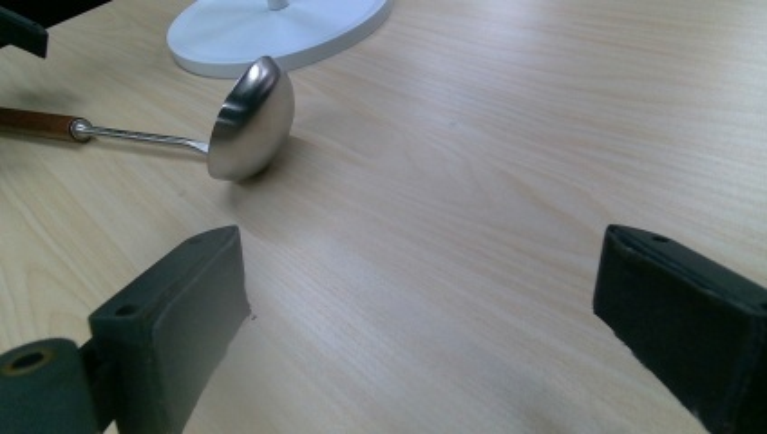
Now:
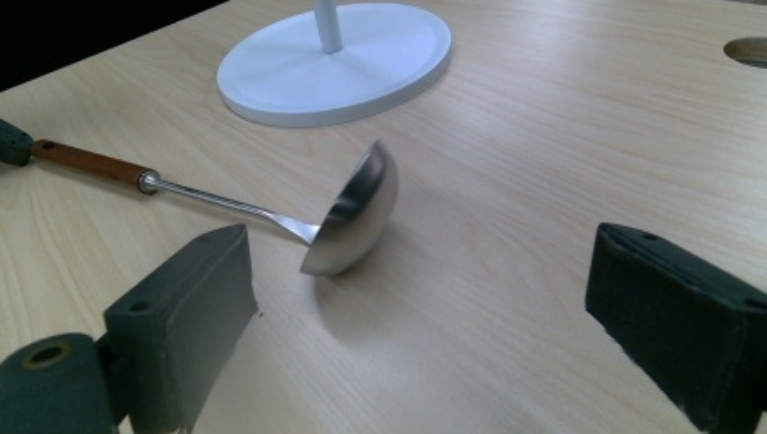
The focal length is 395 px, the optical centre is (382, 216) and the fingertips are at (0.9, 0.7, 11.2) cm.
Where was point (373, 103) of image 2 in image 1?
[316, 49]
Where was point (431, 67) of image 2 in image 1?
[371, 14]
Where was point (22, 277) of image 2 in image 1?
out of view
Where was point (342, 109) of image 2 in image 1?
[287, 56]
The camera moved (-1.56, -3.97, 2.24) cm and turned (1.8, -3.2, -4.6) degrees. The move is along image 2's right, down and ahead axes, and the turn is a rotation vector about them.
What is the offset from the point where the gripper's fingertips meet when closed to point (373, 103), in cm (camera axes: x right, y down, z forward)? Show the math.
Match in image 1: (316, 49)
Lens distortion: small
With the camera's turn undone = (316, 49) rotated by (-1.8, 3.2, 4.6) degrees = (352, 61)
Parallax in y = 61 - 103 = -42 px
Pixels from centre = 61 - 216 = -155 px
Depth = (focal length * move down - pixels from centre * move ahead) / parallax = (395 * (-3.97) - (-155) * 2.24) / (-42) = (-1568.15 - (-347.2)) / (-42) = -1220.95 / (-42) = 29.1 cm
Right of the camera = (x - centre x) * depth / focal length = (373 - 382) * 29.1 / 395 = -0.7 cm
Down from the camera = (y - centre y) * depth / focal length = (103 - 216) * 29.1 / 395 = -8.3 cm
From the fingertips = (right, down, depth) - fingertips = (-0.7, -8.3, 29.1) - (0.9, 0.7, 11.2) = (-1.6, -9.0, 17.9) cm
Between the fingers? no
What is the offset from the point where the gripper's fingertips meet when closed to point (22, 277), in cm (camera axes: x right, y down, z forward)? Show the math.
Match in image 1: out of view, so can't triangulate
Depth by eye: about 22.1 cm
Right of the camera: about -20.4 cm
Down from the camera: about 3.5 cm
From the fingertips = (right, down, depth) - fingertips = (-20.4, 3.5, 22.1) - (0.9, 0.7, 11.2) = (-21.3, 2.8, 10.9) cm
Between the fingers? no
